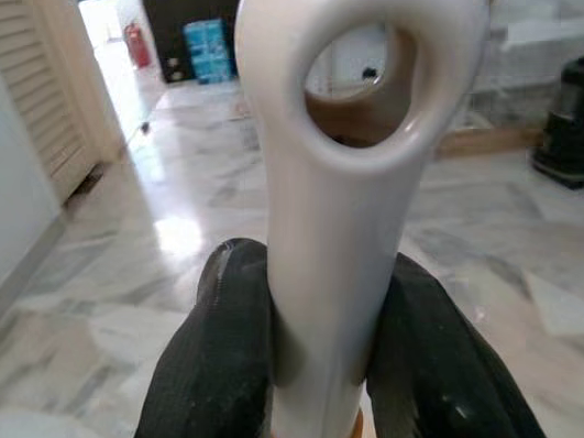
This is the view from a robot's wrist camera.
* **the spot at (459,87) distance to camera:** 2.7 inches
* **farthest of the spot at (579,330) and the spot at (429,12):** The spot at (579,330)
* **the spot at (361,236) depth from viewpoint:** 2.5 inches
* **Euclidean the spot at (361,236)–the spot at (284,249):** 0.5 inches
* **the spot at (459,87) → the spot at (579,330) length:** 45.8 inches
